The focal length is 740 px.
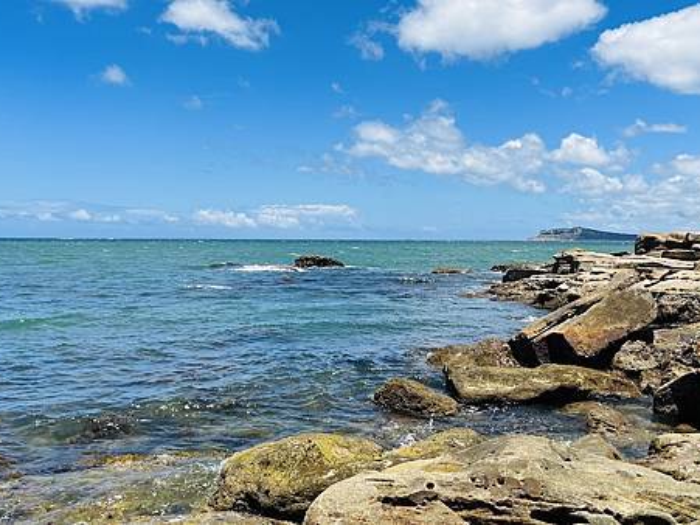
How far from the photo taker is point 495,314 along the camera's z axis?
36.9 meters

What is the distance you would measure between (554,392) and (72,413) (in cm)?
1068

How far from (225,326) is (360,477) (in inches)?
963

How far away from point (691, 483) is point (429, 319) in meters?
26.8

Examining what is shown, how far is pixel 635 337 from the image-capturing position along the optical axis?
751 inches

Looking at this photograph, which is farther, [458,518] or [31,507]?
[31,507]

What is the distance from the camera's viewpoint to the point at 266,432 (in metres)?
15.1

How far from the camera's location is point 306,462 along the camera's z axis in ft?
32.1

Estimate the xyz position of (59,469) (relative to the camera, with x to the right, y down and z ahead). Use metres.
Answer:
(-4.96, 3.55, 12.94)

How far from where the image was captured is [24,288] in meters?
51.9

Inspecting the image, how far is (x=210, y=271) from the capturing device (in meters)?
79.7

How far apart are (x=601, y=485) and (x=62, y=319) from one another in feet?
100.0

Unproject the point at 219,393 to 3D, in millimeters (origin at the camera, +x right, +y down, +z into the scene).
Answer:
(-3223, 3256, 18531)

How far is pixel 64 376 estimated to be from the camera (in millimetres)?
20931

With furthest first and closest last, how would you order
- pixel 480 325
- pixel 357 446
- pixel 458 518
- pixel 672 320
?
pixel 480 325
pixel 672 320
pixel 357 446
pixel 458 518

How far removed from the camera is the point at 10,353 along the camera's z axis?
24746 mm

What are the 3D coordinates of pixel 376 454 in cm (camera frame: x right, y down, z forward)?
(38, 271, 1043)

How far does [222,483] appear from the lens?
32.9ft

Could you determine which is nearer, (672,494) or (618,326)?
(672,494)

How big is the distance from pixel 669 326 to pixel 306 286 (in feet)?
121

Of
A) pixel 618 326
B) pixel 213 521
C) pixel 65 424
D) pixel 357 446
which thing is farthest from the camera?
pixel 618 326

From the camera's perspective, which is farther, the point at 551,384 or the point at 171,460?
the point at 551,384

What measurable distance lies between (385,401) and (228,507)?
741 cm
